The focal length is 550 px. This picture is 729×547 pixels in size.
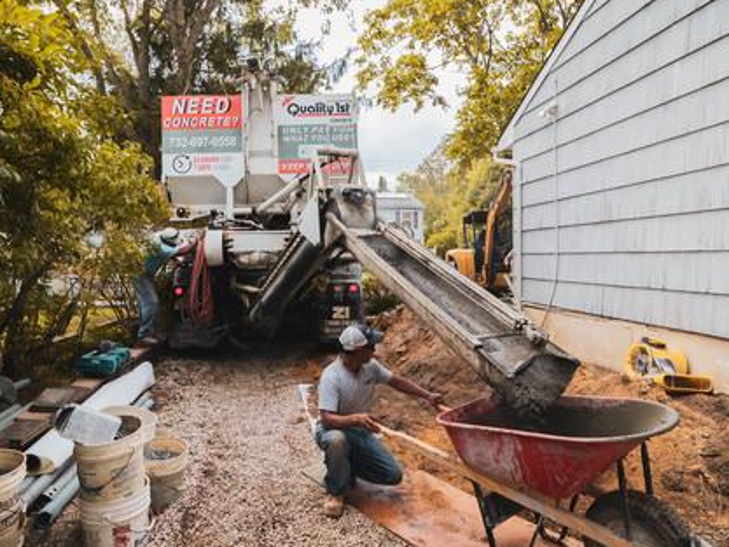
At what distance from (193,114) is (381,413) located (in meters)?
5.83

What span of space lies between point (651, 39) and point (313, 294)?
192 inches

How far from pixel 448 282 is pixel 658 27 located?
4.12 metres

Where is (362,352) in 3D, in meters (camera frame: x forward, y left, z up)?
(3.62, 0.02, -0.51)

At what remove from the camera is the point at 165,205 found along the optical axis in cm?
655

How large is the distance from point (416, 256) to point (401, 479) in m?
1.57

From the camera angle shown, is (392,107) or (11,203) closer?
(11,203)

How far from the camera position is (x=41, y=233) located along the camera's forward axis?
12.9 feet

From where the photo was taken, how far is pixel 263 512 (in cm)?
345

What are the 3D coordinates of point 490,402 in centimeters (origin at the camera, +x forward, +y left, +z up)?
(314, -69, -72)

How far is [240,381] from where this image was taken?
656 cm

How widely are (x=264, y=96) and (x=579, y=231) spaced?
5114 mm

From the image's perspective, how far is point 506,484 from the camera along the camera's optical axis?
2.74 m

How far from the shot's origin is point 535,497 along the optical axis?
8.66ft

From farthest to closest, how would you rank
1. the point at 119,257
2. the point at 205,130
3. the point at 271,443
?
the point at 205,130, the point at 119,257, the point at 271,443

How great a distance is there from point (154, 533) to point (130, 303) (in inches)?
206

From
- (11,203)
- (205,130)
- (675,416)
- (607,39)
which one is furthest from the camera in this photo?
(205,130)

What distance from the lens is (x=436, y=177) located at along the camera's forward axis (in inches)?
2865

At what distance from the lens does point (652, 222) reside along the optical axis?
5987 mm

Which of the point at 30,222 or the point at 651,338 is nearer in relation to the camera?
the point at 30,222

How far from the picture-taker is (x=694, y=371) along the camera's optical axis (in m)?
5.40

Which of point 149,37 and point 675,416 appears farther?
point 149,37

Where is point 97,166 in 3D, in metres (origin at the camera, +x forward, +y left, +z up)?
(4.48, 2.26, 0.90)
